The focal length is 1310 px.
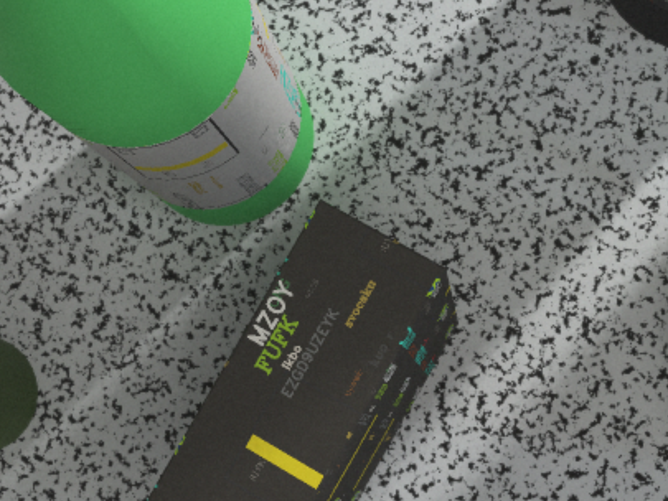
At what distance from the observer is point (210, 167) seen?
45.6 centimetres

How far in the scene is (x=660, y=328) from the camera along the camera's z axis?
1.744 ft

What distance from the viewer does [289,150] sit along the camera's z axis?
51.3 cm

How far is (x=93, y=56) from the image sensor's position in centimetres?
35.3

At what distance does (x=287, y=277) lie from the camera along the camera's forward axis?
1.230 feet
